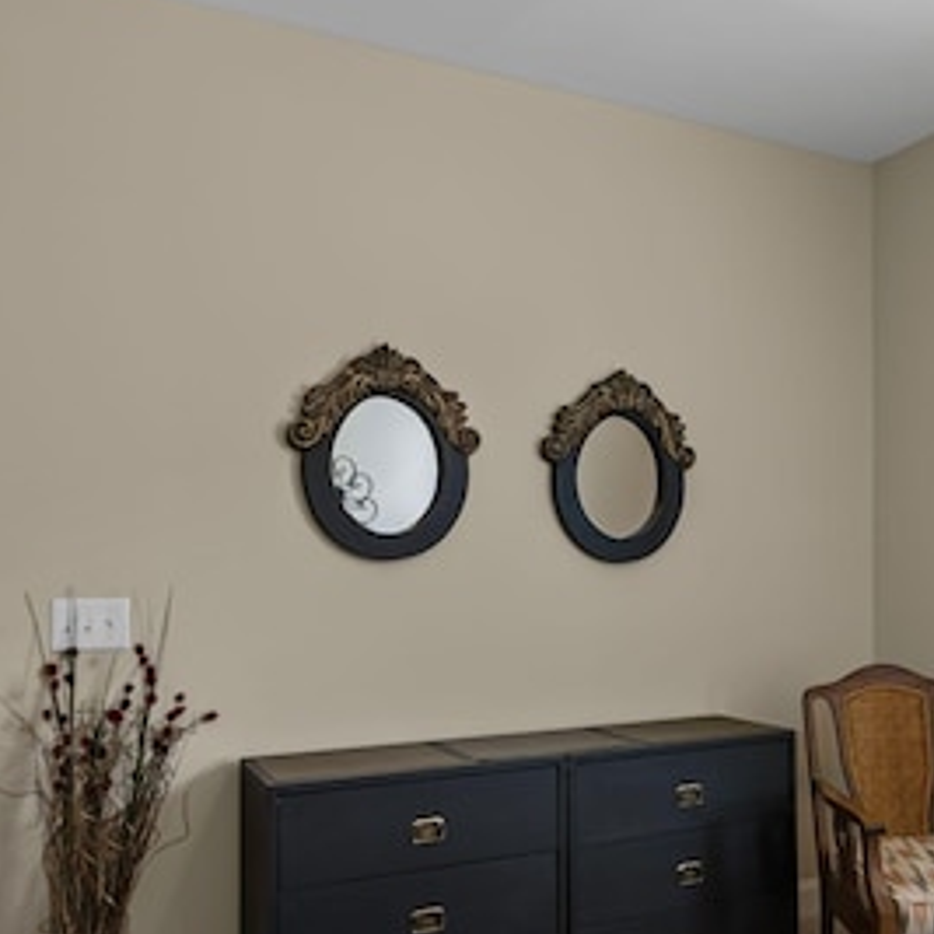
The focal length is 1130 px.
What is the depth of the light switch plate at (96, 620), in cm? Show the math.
Edges: (50, 624), (131, 624)
Physical span: about 20.0 cm
Span in the image = 131 - 50 = 81 px
Distance = focal length * physical span / span in the image = 1130 * 20.0 / 81 = 279.0 cm
